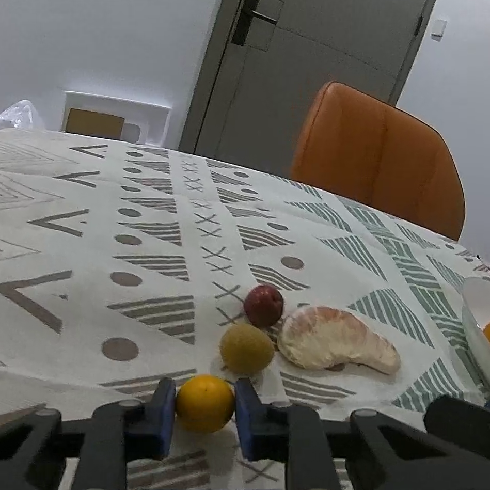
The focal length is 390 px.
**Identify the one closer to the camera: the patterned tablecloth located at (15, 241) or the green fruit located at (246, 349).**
the green fruit

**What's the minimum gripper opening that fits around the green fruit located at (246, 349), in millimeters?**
28 millimeters

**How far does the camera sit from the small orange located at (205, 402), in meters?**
0.129 meters

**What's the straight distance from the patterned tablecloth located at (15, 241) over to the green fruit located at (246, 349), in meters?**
0.159 meters

